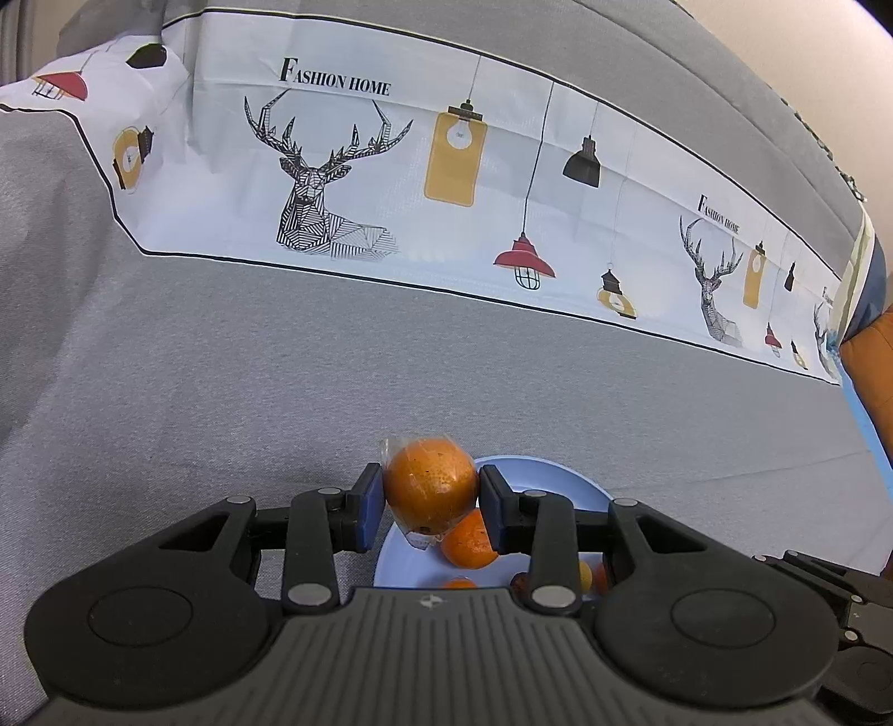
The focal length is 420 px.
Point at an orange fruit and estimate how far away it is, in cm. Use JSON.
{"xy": [429, 477], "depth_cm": 13.8}
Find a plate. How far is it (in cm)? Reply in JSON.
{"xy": [404, 566], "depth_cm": 21.8}
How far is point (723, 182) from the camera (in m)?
0.510
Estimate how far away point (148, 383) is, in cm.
24.0
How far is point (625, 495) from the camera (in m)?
0.311
